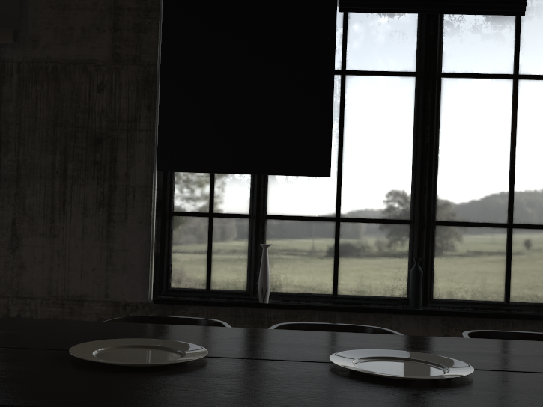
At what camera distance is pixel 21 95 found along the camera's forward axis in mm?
4629

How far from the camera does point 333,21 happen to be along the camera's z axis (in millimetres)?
4674

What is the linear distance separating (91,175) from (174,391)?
2893 millimetres

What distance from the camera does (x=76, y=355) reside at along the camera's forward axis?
2.36 meters

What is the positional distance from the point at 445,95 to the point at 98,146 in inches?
96.5

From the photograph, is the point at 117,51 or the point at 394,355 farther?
the point at 117,51

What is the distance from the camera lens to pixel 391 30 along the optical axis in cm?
476

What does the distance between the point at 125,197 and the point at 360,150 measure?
5.52ft

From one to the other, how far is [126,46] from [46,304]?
191 cm

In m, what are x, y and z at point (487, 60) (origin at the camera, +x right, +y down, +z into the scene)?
(1.50, -0.99, 4.75)

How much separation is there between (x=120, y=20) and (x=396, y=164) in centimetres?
218

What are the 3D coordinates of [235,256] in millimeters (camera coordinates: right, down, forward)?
(-256, 381, 4693)

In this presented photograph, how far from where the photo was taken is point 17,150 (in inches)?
182

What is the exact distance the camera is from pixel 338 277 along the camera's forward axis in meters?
4.69

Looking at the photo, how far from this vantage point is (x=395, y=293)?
4.69m

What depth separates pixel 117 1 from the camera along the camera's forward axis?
4660mm

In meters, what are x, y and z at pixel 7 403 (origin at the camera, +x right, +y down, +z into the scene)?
(-0.72, 0.55, 1.77)

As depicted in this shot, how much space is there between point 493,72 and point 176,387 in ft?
11.8

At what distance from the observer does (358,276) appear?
15.4 feet

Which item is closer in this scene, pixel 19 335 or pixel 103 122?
pixel 19 335
